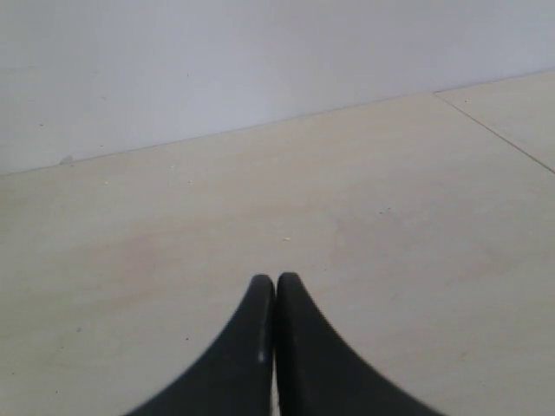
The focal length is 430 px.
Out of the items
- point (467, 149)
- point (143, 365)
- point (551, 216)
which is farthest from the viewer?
point (467, 149)

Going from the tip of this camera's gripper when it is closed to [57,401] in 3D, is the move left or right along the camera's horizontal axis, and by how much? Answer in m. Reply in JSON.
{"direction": "left", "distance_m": 0.161}

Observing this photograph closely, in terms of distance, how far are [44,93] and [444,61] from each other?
0.614 m

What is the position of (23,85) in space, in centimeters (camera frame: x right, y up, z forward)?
(-35.2, 14.3, 60.0)

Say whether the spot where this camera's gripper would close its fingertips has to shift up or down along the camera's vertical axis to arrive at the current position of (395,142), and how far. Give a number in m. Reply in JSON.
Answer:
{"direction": "up", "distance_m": 0.095}

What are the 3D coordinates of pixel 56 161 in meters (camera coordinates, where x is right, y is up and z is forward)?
(-0.341, 0.041, 0.669)

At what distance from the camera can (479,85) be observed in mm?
729

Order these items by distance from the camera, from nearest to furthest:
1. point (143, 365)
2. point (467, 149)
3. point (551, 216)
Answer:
1. point (143, 365)
2. point (551, 216)
3. point (467, 149)

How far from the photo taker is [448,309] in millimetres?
342

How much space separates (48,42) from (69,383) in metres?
0.449

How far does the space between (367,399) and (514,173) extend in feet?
1.648

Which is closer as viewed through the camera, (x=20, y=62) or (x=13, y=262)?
(x=13, y=262)

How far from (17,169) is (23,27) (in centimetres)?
21.8

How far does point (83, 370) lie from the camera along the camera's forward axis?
339 millimetres

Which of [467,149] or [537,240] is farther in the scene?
[467,149]

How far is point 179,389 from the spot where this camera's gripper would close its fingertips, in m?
0.057

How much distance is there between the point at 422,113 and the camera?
66.2 cm

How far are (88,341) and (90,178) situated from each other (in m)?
0.316

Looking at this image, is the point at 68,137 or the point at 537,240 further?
the point at 68,137

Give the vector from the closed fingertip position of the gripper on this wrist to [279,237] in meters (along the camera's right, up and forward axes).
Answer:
(0.004, -0.020, 0.327)

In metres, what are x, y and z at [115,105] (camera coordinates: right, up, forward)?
(-0.239, 0.123, 0.639)

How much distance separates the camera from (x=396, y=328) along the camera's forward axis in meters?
0.334

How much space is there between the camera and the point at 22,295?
422 millimetres

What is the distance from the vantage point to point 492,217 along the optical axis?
431 millimetres

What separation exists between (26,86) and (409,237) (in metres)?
0.547

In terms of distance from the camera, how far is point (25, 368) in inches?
13.65

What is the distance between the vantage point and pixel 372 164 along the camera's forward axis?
1.809ft
